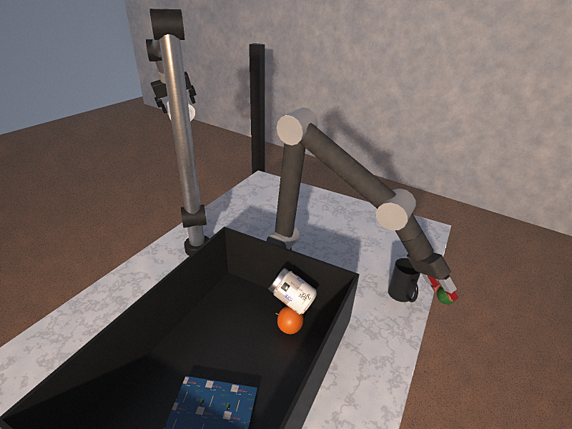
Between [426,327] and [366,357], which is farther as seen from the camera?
[426,327]

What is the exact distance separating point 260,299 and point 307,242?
0.311m

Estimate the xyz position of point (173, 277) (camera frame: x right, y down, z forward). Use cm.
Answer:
(-27.0, 15.2, 82.4)

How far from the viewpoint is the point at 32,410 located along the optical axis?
57.8cm

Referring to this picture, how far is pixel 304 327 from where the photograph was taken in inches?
35.44

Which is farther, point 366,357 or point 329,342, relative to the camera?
point 366,357

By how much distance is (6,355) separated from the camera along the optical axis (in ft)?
2.653

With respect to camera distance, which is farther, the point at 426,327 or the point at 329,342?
the point at 426,327

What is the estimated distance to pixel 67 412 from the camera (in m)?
0.647

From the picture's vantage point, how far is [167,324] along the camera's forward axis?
855mm

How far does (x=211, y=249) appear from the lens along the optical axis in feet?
3.084

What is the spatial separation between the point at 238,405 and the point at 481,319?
1.713 metres

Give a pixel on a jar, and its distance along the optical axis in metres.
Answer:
(293, 291), 0.819 metres

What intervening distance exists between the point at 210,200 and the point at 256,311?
2051 millimetres

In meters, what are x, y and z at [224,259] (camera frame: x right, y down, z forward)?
(-0.182, 0.135, 1.024)

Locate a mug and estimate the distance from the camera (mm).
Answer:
(404, 282), 951 mm

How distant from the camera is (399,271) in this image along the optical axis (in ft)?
3.106

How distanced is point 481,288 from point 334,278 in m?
1.681

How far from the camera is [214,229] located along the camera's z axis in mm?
1252
